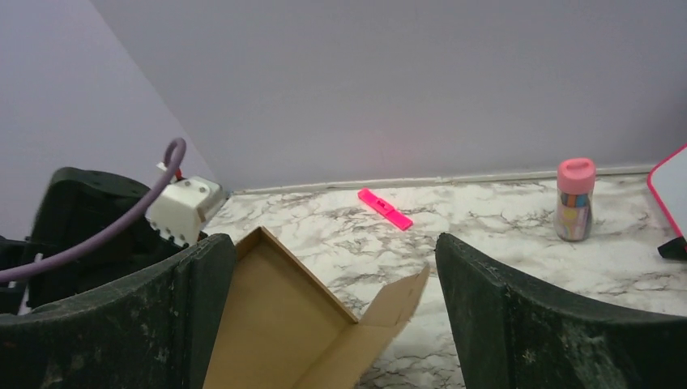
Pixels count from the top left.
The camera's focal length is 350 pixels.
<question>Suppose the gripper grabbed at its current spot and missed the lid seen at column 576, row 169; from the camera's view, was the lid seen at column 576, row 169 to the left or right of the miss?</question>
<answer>right</answer>
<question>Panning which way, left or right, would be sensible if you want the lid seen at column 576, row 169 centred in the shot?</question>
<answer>right</answer>
